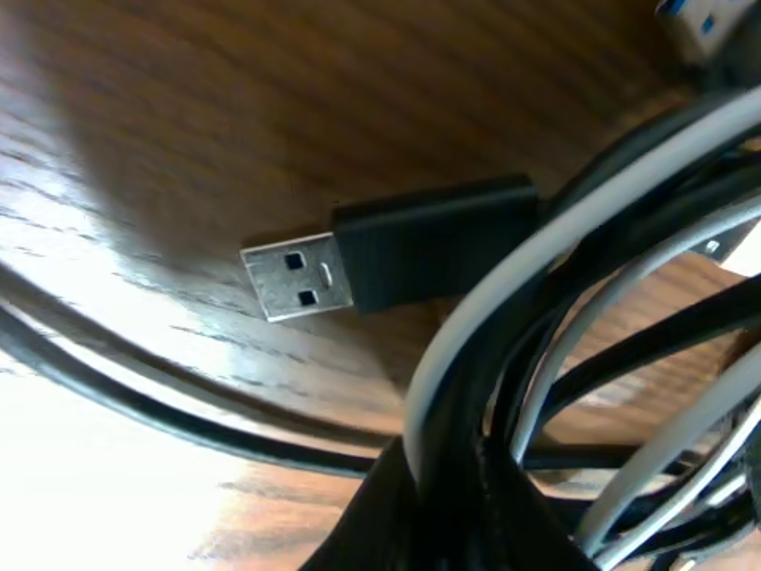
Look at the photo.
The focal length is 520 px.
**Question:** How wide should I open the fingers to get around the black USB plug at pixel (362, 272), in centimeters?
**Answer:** Approx. 1.7 centimeters.

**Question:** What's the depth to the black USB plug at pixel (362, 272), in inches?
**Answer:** Approx. 3.2 inches.

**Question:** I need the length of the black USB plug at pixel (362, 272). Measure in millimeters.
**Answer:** Approx. 45 millimeters.

